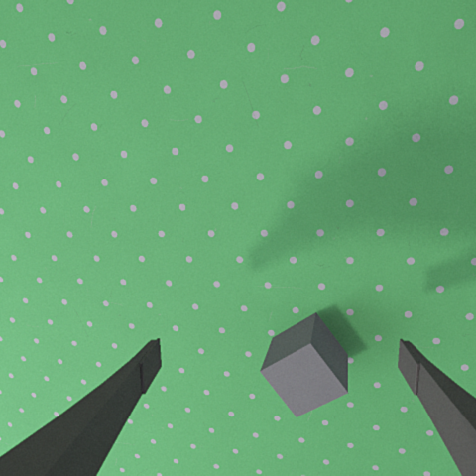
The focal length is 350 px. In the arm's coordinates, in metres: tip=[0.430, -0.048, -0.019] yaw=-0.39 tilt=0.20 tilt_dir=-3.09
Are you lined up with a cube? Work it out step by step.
Cube: pixel (306, 366)
Going straight down, the gripper lands at: (299, 289)
Error right in the image ≈ 0.009 m
Error up in the image ≈ -0.028 m
Image right, in the arm's axes = (cos(yaw), sin(yaw)) = (cos(-0.39), sin(-0.39)) = (0.925, -0.380)
Image up, in the arm's axes = (-sin(yaw), cos(yaw)) = (0.380, 0.925)
Move = error right × image right + error up × image up = 0.009 × (0.925, -0.380) + (-0.028) × (0.380, 0.925) = (-0.002, -0.029) m
New position = tip + move = (0.430, -0.048) + (-0.002, -0.029) = (0.428, -0.077) m
Distance to move = √((-0.002)² + (-0.029)²) = 0.029 m
Lined up (within 0.02 m)? 0.029 ≥ 0.02, so no
